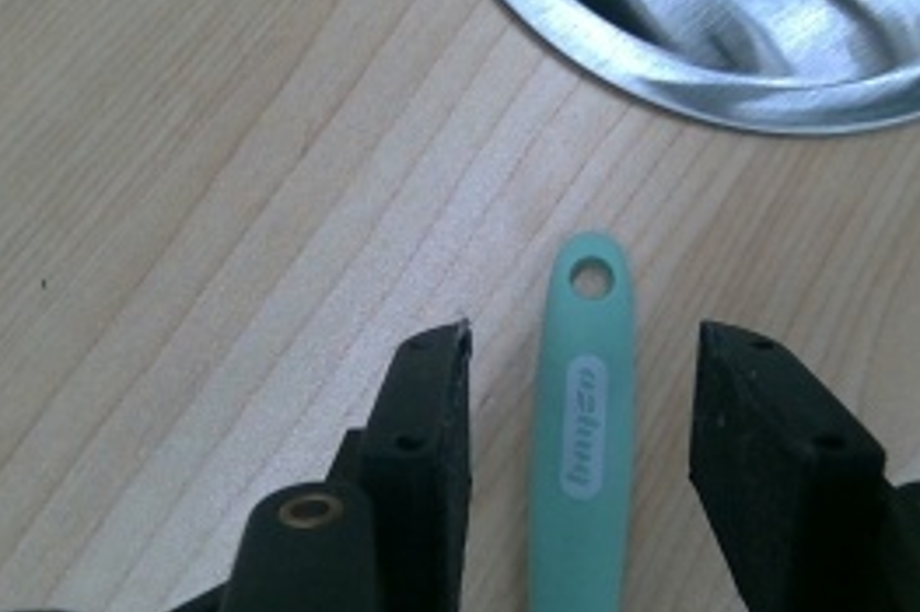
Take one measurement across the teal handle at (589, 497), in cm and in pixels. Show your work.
True size ≈ 1.7 cm
Opposite edges: (533, 495), (631, 499)
Apparent size = √((631 − 533)² + (499 − 495)²) = 98 px
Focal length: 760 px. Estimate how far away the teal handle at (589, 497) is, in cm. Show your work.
Distance from the camera = focal length × true size / apparent size = 760 × 1.7 / 98 = 13.2 cm
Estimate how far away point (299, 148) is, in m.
0.14
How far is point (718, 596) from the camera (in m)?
0.14
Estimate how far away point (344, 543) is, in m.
0.07
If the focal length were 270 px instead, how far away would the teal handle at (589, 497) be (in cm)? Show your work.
Distance from the camera = focal length × true size / apparent size = 270 × 1.7 / 98 = 4.7 cm
